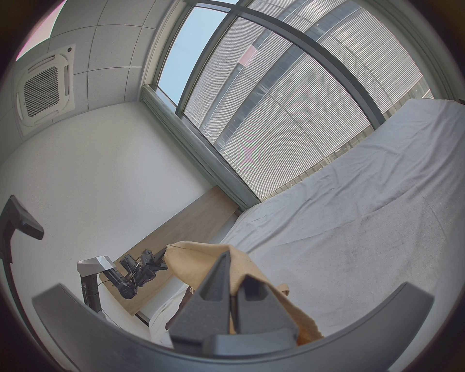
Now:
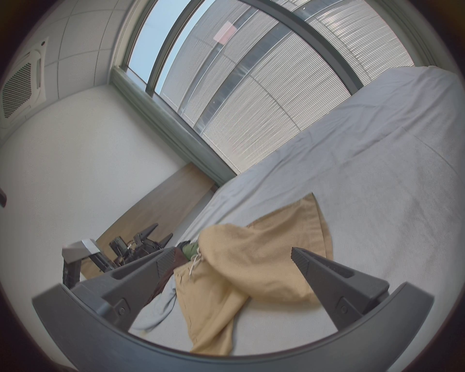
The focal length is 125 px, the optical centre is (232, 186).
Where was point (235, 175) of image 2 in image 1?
[258, 201]
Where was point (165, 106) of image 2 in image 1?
[194, 130]
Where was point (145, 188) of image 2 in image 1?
[173, 208]
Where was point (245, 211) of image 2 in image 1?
[276, 247]
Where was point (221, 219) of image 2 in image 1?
[250, 249]
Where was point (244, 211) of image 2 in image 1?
[274, 246]
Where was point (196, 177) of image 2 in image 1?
[221, 200]
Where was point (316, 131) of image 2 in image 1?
[341, 170]
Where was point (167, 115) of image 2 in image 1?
[196, 140]
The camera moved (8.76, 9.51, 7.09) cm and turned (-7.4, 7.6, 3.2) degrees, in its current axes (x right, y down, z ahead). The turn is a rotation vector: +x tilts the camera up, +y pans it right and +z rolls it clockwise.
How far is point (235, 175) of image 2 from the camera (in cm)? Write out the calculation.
Match in image 1: (258, 201)
Lens distortion: small
Without the rotation = (258, 201) rotated by (7.4, -7.6, -3.2) degrees = (241, 184)
Disparity in y = 184 − 175 = 9 px, too small to triangulate
Depth by eye ≈ 138.0 cm
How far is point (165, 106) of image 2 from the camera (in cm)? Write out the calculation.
Match in image 1: (194, 130)
Lens distortion: too large to triangulate
Depth by eye ≈ 127.7 cm
